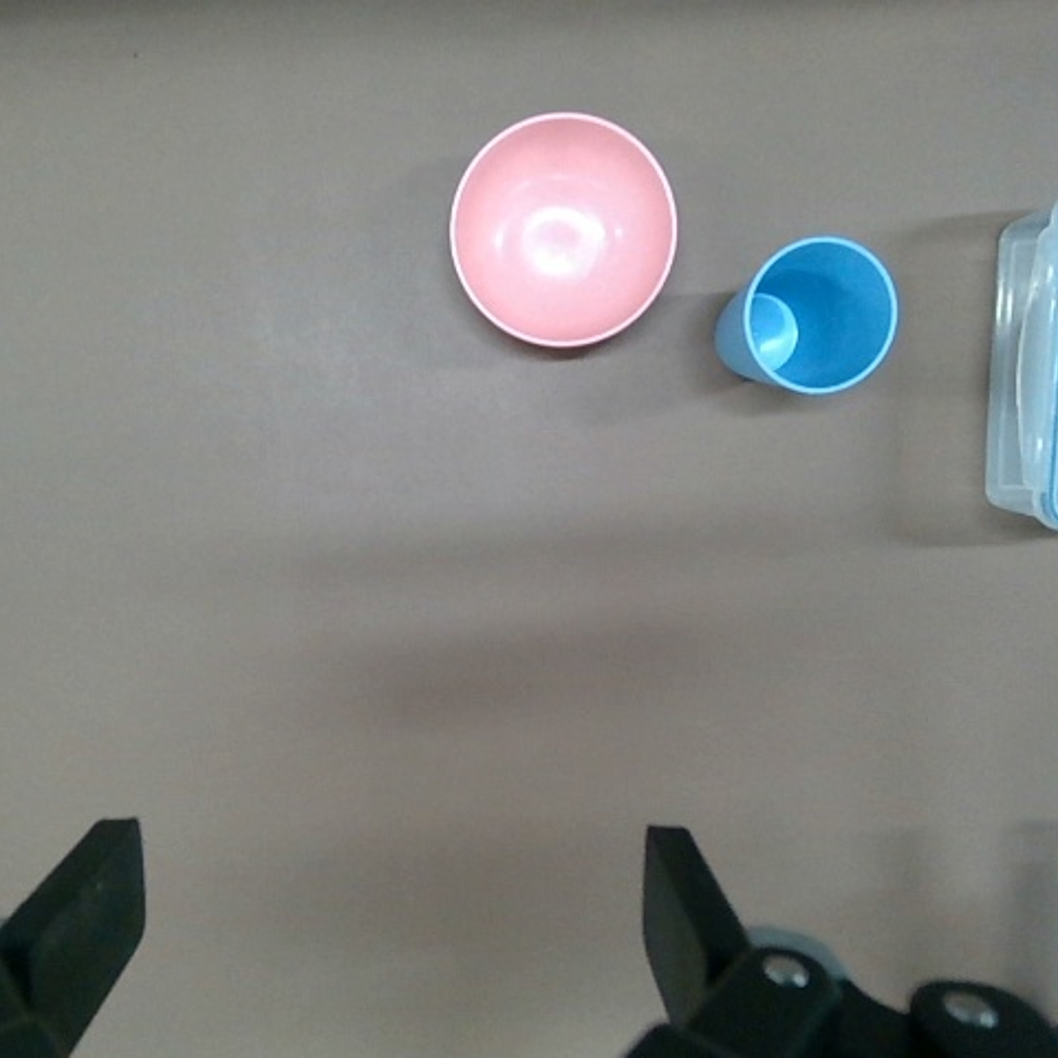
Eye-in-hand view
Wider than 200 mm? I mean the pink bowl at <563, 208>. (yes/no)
No.

